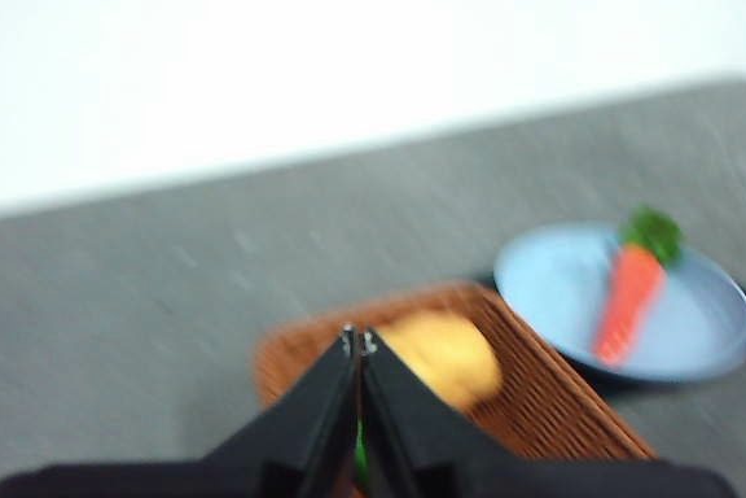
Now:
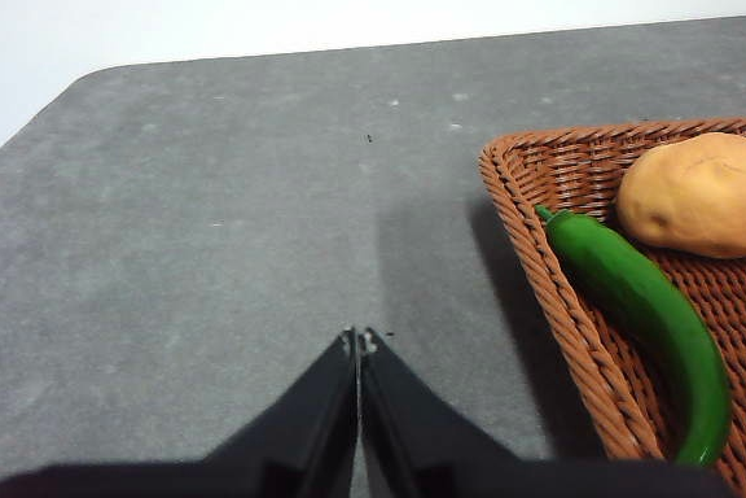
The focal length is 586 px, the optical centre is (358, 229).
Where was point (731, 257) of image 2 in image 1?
hidden
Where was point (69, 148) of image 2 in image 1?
out of view
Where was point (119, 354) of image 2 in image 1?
out of view
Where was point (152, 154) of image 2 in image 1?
out of view
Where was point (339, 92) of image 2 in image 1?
[136, 252]
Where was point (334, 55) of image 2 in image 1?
[128, 202]
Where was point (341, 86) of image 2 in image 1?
[137, 243]
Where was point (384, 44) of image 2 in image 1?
[176, 185]
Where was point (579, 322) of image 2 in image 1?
out of view
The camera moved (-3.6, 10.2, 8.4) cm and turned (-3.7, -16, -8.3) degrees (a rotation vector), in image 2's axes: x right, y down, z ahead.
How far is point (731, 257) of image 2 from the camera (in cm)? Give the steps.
Same point in image 1: hidden, so can't triangulate
Depth ≈ 29.6 cm
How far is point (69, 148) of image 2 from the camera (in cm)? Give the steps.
Same point in image 1: out of view, so can't triangulate
Depth ≈ 53.4 cm
